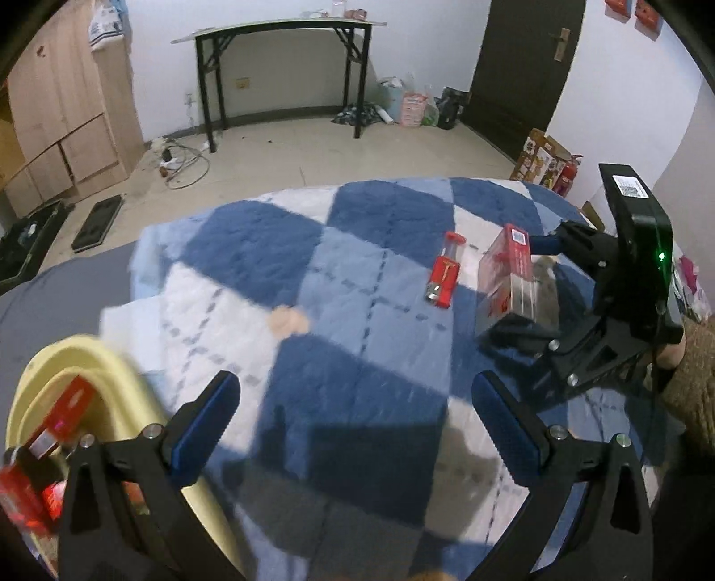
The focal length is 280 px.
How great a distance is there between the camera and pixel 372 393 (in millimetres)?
178

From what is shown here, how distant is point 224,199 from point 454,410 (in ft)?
3.797

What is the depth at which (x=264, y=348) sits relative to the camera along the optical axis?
18.5cm

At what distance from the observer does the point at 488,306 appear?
192mm

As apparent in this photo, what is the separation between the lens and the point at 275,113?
4.890ft

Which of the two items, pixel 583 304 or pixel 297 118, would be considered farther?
pixel 297 118

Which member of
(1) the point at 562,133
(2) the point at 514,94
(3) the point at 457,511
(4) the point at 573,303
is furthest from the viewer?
(2) the point at 514,94

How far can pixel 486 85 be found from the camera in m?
1.340

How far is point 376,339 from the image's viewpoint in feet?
0.640

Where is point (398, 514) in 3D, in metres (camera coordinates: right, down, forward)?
(0.031, 0.141, 0.140)

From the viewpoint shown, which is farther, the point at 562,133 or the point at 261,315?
the point at 562,133

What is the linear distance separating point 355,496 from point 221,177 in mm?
1344

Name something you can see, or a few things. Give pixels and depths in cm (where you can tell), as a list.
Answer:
- smaller red pack (445, 277): 22.0 cm
- grey mat (67, 295)

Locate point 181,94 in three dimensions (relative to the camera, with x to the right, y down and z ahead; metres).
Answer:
(-1.057, -1.269, 1.142)

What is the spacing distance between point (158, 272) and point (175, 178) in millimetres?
1283

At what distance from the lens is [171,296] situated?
0.675 ft

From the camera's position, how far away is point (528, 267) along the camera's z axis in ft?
0.575

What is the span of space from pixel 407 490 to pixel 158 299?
24.7cm
